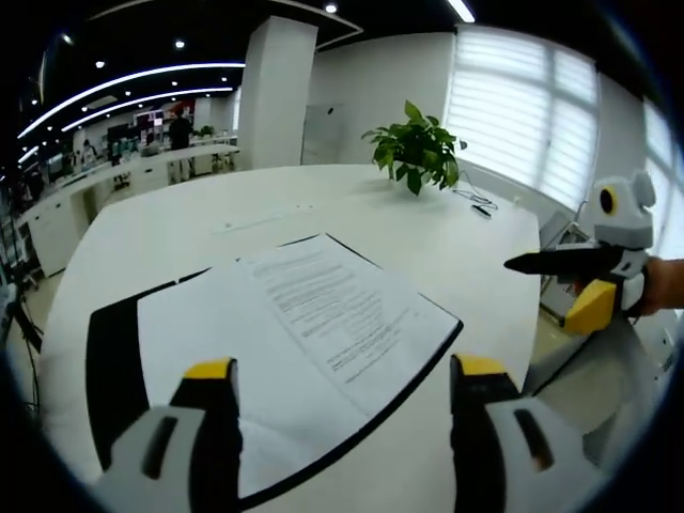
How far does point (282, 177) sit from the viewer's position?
33.71 inches

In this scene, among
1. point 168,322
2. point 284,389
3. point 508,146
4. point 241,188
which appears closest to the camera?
point 284,389

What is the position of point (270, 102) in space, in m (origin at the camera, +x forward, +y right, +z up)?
(2.129, -0.874, 1.845)

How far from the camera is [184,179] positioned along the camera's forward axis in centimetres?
344.8

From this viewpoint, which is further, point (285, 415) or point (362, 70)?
point (362, 70)

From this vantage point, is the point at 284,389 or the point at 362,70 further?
the point at 362,70

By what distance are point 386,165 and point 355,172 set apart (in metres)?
0.323

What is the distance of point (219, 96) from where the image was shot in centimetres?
470.7

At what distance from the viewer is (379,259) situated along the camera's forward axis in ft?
1.330

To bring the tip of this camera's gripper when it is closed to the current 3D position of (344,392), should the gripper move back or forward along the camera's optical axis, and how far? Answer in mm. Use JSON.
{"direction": "forward", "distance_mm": 65}

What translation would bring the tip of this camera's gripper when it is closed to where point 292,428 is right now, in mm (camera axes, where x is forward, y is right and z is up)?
(29, -47, -86)

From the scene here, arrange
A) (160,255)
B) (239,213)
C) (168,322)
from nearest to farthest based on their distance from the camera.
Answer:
1. (168,322)
2. (160,255)
3. (239,213)

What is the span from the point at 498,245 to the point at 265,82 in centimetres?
279.2

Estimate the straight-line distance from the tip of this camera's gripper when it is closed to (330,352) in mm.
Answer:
113

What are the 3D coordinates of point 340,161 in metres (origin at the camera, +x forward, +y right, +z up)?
(3.208, -0.052, 1.429)

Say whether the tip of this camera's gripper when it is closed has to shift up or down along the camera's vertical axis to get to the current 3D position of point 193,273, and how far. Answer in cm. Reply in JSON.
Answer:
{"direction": "up", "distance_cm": 3.1}

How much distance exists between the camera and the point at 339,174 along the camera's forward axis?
100.4 cm

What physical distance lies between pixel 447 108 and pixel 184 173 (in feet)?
14.951

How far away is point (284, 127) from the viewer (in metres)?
2.456

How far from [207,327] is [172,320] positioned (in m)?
0.058

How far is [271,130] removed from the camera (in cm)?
235.5

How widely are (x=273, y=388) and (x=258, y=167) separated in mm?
2790

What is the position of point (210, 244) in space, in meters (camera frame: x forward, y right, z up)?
(0.380, -0.259, 0.023)

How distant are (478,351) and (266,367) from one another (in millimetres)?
259

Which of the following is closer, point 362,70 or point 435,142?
point 435,142

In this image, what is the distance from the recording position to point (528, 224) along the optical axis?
35.05 inches

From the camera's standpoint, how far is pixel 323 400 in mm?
172
